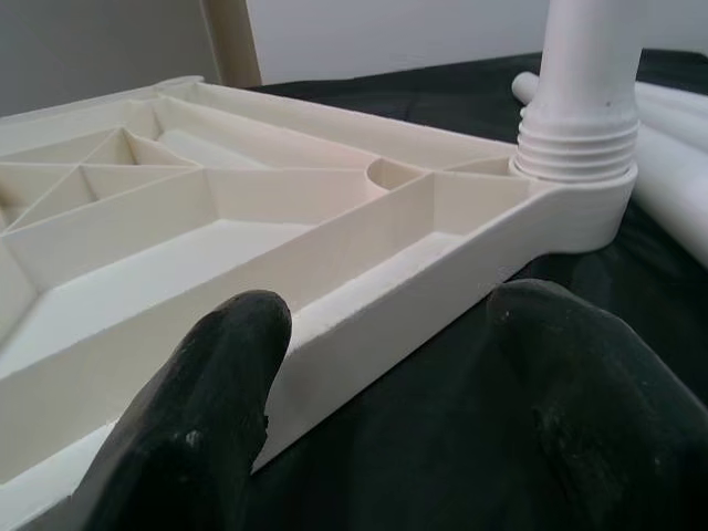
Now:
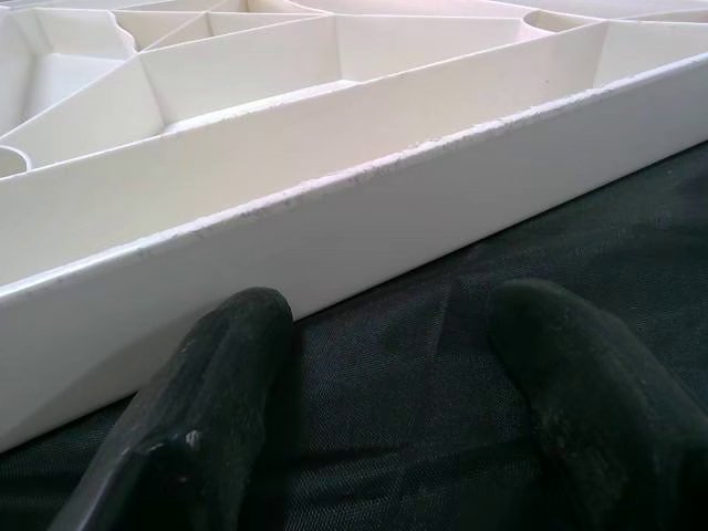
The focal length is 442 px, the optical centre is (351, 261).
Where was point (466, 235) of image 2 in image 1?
[322, 412]
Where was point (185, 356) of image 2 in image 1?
on the gripper
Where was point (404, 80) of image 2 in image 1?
[259, 261]
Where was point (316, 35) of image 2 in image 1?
[190, 188]
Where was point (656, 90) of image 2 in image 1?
[463, 257]
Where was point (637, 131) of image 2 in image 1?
[457, 286]
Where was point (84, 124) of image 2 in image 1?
out of view
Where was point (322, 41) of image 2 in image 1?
[196, 192]
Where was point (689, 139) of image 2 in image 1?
[507, 273]
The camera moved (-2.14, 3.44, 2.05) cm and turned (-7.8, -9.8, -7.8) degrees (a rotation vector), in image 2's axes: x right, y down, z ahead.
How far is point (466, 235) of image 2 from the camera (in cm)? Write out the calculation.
In image 1: (322, 412)
Lens distortion: small
Without the rotation = (322, 412) rotated by (7.8, 9.8, 7.8) degrees = (382, 347)
Shift in y = 347 - 235 = 112 px
Pixels from centre = 347 - 261 = 86 px
Depth = (focal length × move down - pixels from centre × move ahead) / shift = (442 × 3.44 - 86 × 2.05) / 112 = (1520.48 - 176.3) / 112 = 1344.18 / 112 = 12.0 cm
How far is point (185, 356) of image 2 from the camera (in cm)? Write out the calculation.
In image 1: it moves with the camera, so can't triangulate
Depth by eye ≈ 6.8 cm
